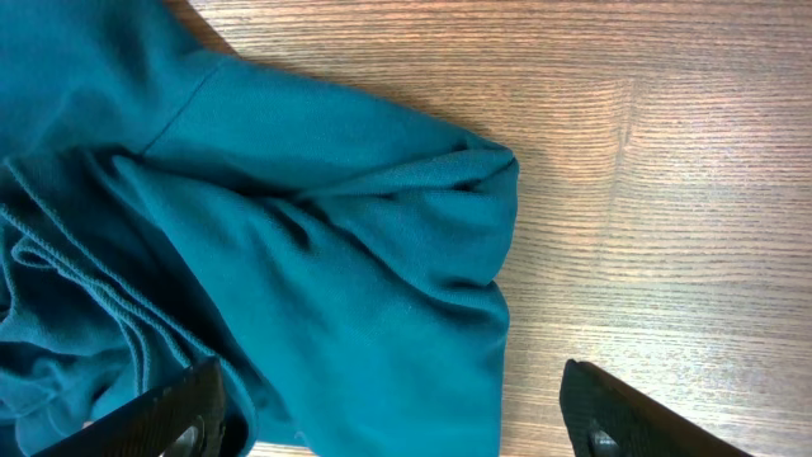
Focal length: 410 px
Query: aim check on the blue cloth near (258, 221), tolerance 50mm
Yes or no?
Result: no
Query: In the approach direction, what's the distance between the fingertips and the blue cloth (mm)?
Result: roughly 97mm
